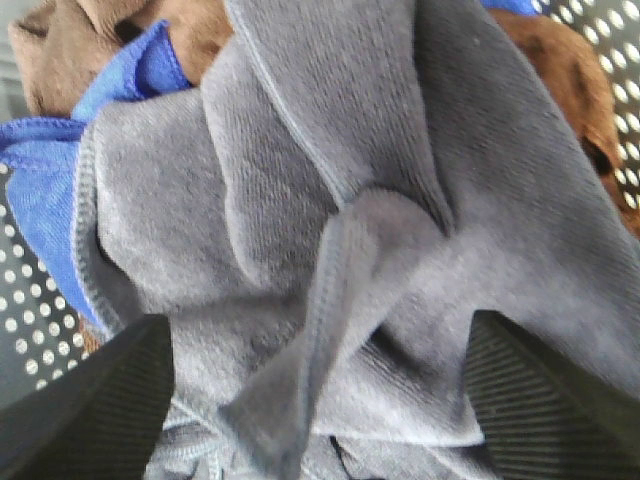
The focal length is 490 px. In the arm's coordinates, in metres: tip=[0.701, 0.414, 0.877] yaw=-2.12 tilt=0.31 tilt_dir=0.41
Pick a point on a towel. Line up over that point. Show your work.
Towel: pixel (372, 177)
Spot straight below the gripper: (317, 347)
Error right in the image ≈ 0.007 m
Error up in the image ≈ 0.039 m
Image right, in the arm's axes = (cos(yaw), sin(yaw)) = (cos(-2.12), sin(-2.12)) = (-0.522, -0.853)
Image up, in the arm's axes = (-sin(yaw), cos(yaw)) = (0.853, -0.522)
Move = error right * image right + error up * image up = 0.007 * (-0.522, -0.853) + 0.039 * (0.853, -0.522) = (0.030, -0.026) m
Target = tip + move = (0.701, 0.414) + (0.030, -0.026) = (0.731, 0.388) m
Length of the move = sqrt(0.030^2 + (-0.026)^2) = 0.040 m
Lined up before moving (within 0.02 m)? 0.040 >= 0.02, so no
